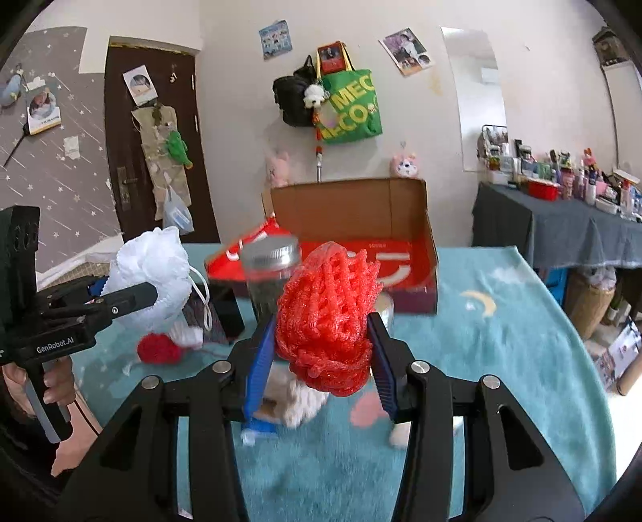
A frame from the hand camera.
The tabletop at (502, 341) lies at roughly 21.3cm from the camera.
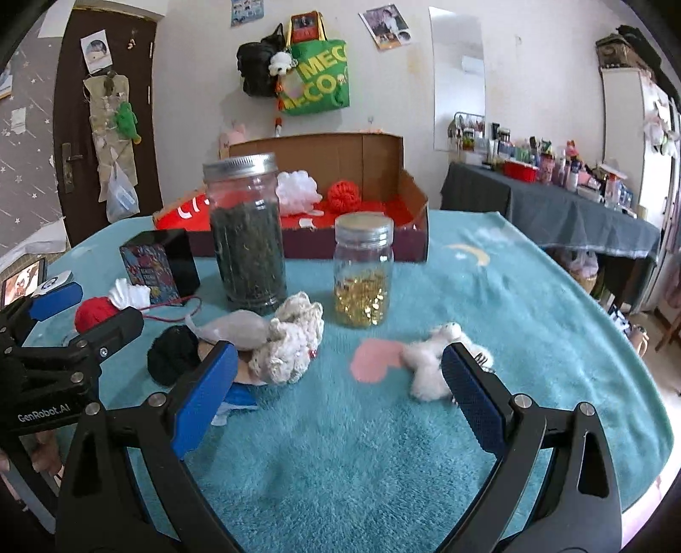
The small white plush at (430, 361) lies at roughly 14.9cm from the camera.
